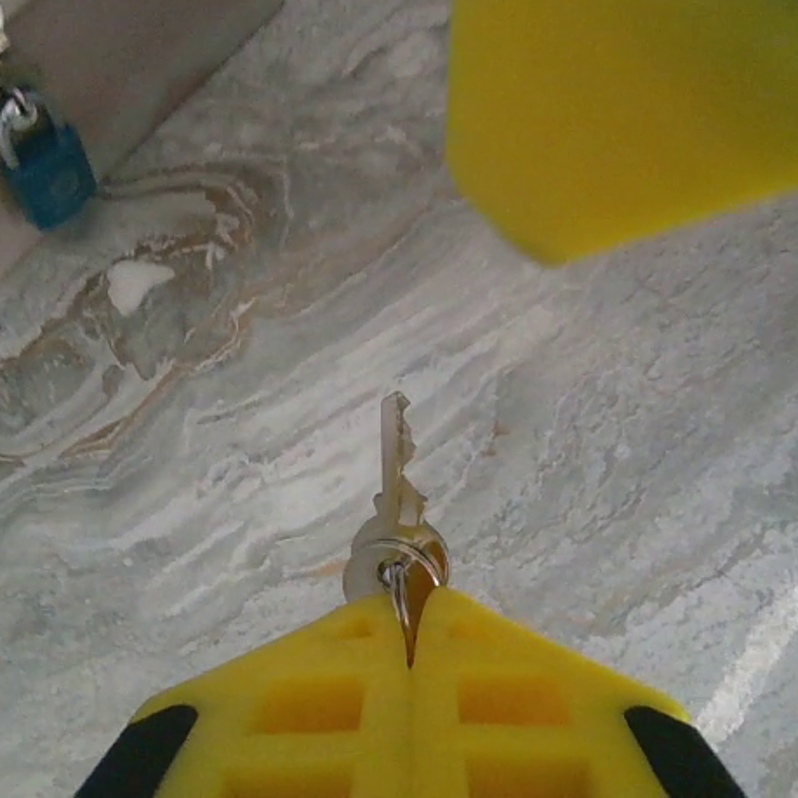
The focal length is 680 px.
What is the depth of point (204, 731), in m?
0.061
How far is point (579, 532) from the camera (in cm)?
20.0
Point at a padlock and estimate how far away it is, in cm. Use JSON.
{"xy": [46, 164], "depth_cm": 19.3}
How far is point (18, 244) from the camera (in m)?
0.221
